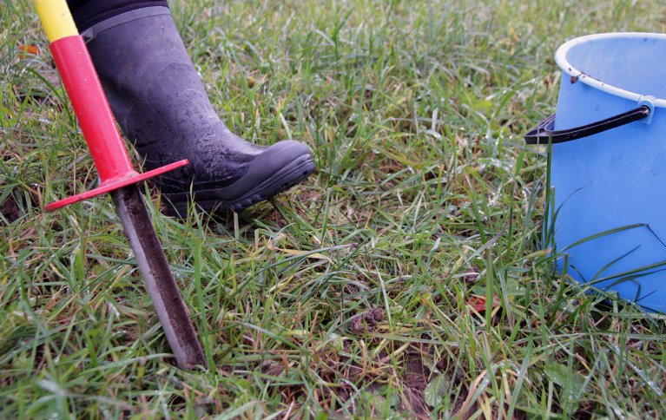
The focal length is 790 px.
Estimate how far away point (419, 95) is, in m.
1.61
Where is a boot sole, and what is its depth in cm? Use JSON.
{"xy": [247, 198], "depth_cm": 123.8}
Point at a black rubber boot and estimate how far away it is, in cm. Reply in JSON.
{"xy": [184, 118], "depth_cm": 125.6}
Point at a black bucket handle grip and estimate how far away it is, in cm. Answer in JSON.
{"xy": [582, 131], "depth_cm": 110.0}
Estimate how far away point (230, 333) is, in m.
1.06
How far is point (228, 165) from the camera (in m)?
1.25
